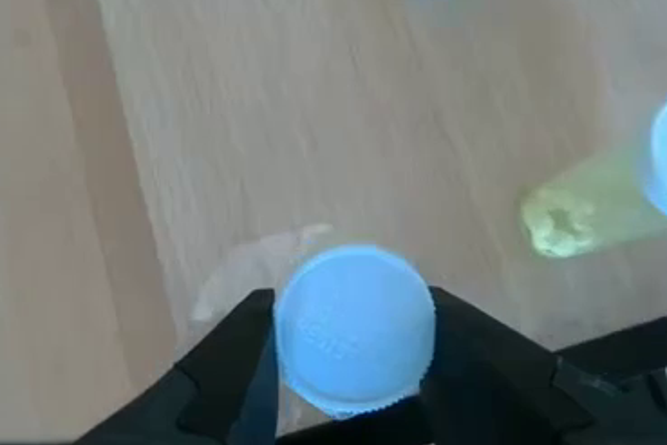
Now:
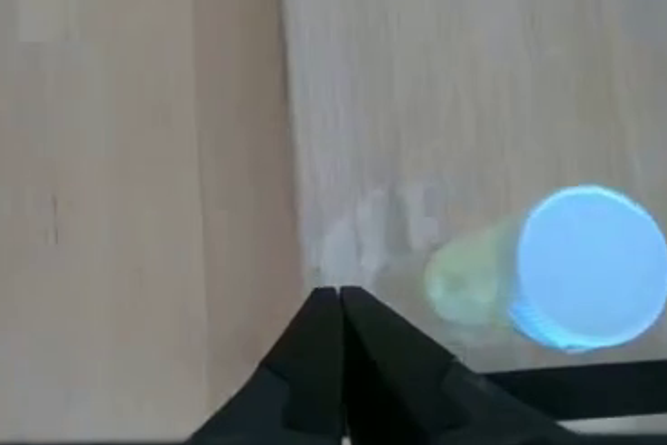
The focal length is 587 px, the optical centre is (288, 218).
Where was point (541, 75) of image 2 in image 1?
[370, 112]
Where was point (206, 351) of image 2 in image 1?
hidden
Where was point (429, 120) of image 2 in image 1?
[272, 175]
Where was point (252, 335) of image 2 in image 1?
hidden
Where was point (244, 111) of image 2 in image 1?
[135, 183]
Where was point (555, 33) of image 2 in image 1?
[376, 72]
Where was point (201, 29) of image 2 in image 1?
[79, 112]
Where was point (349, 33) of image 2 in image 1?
[183, 107]
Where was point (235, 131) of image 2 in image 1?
[129, 204]
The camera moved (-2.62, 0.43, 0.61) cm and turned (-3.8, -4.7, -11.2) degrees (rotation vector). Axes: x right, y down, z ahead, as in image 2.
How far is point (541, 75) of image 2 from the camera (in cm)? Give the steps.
In image 1: (370, 112)
Lens distortion: small
With the camera's turn undone = (370, 112) rotated by (3.8, 4.7, 11.2) degrees = (445, 93)
Parallax in x = 445 - 541 = -96 px
Pixels from centre = 445 - 288 = 157 px
Depth = (focal length * move right - pixels from centre * move ahead) / parallax = (587 * (-2.62) - 157 * 0.61) / (-96) = (-1537.94 - 95.77) / (-96) = -1633.71 / (-96) = 17.0 cm
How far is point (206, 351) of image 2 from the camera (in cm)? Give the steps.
In image 1: hidden, so can't triangulate
Depth by eye: about 29.3 cm
